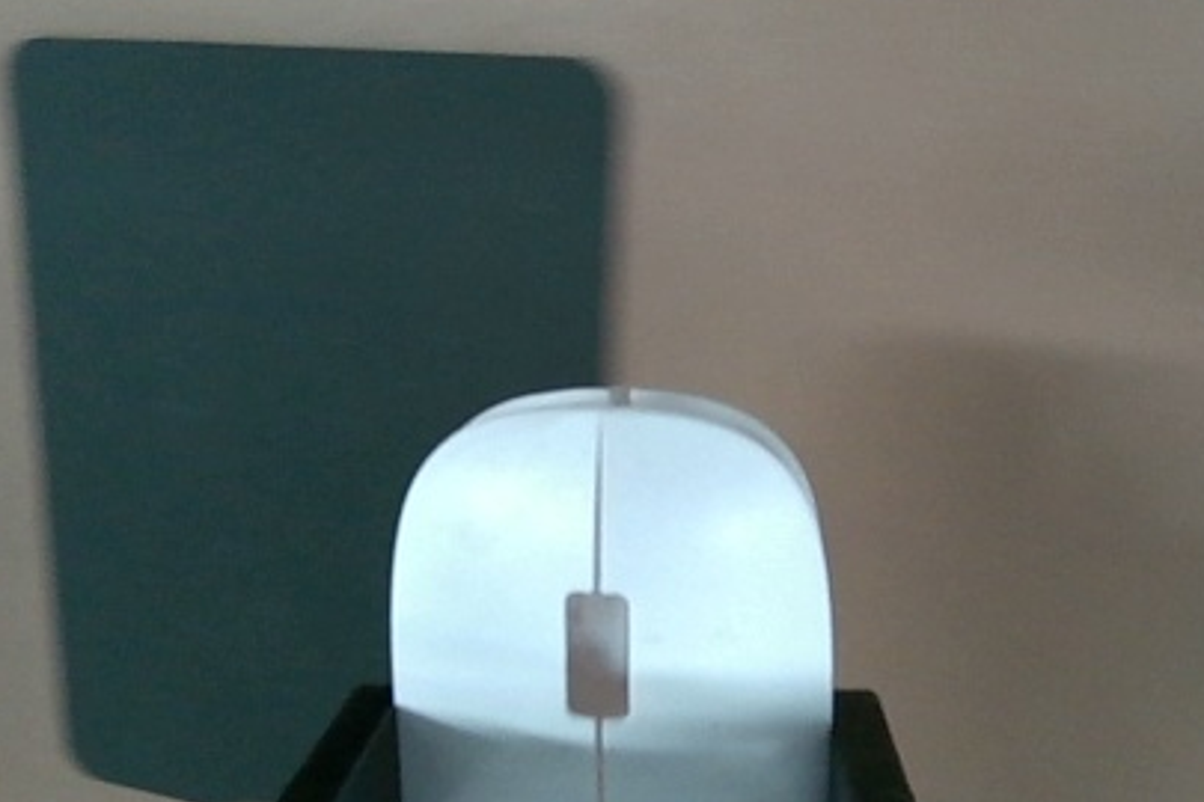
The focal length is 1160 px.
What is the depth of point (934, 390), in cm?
24.4
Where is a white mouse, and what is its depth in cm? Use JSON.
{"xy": [610, 619], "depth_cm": 14.3}
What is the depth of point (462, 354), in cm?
26.8
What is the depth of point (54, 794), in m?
0.337
